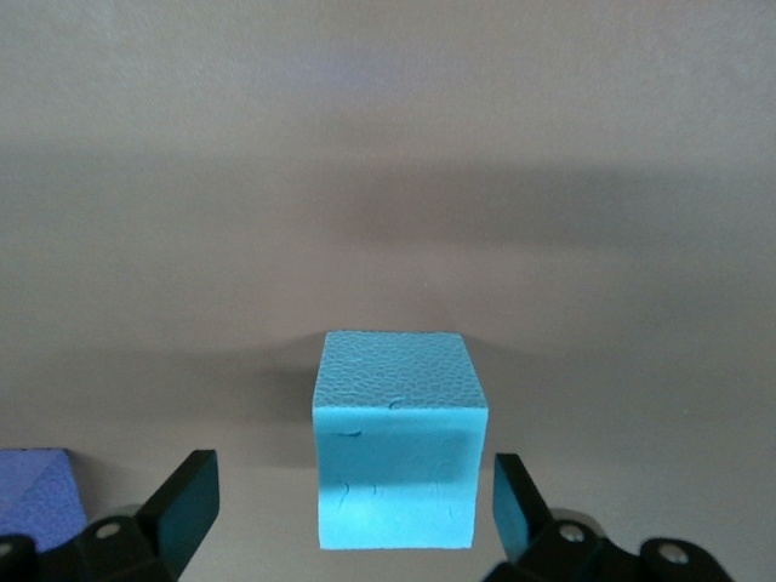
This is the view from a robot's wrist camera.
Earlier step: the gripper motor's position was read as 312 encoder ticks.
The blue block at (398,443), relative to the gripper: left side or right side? right
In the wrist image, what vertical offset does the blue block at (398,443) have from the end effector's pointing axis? 0.4 inches up
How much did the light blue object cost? I can't tell from the photo
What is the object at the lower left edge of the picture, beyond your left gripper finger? A purple-blue textured block
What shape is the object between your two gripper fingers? Roughly a cube
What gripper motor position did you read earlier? The gripper motor position I read earlier was 312 encoder ticks.
